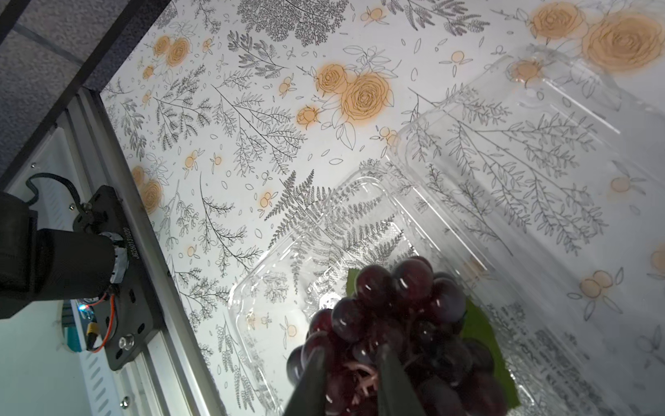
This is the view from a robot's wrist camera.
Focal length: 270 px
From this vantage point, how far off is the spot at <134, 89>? 38.8 cm.
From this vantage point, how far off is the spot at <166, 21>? 39.1 cm.
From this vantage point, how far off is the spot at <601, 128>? 15.8 cm.
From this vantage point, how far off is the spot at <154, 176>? 32.8 cm.
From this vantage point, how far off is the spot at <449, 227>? 18.3 cm.
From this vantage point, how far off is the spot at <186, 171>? 30.6 cm.
